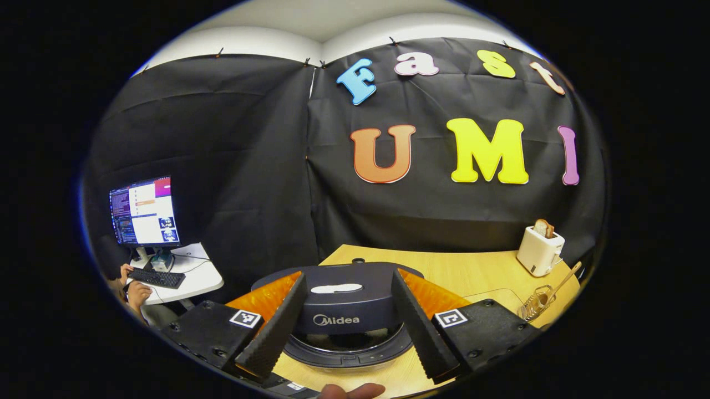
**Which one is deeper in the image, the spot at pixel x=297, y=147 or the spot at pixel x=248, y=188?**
the spot at pixel x=297, y=147

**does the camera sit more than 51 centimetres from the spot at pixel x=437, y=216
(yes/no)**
yes

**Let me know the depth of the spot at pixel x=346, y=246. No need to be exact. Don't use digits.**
eighty-six centimetres

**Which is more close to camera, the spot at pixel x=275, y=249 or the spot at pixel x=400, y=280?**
the spot at pixel x=400, y=280

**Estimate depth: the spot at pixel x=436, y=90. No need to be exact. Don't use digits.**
fifty-four centimetres

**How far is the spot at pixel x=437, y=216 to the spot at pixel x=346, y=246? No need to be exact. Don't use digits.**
forty-seven centimetres

